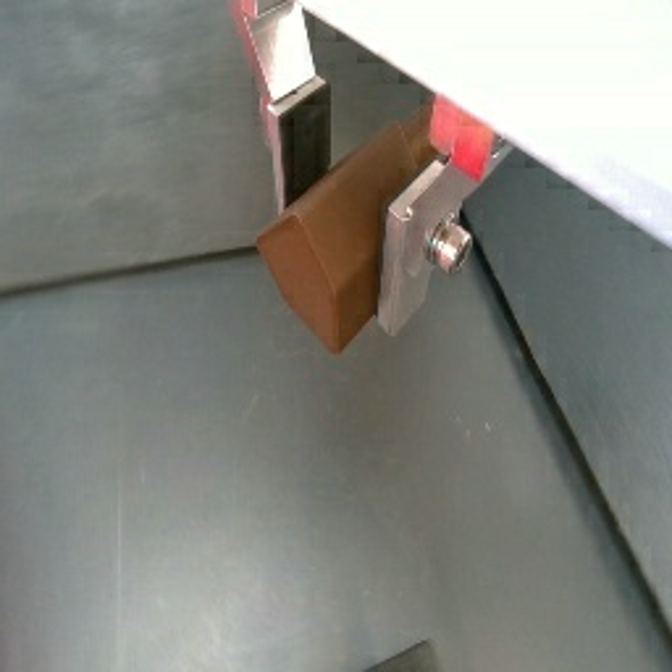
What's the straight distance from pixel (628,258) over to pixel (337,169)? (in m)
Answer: 0.206 m
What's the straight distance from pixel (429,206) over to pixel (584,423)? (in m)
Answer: 0.181 m
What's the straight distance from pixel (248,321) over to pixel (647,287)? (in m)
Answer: 0.234 m
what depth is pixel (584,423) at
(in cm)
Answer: 22.9 cm
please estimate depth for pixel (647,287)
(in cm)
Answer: 22.4 cm
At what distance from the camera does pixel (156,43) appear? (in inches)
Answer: 10.1 in
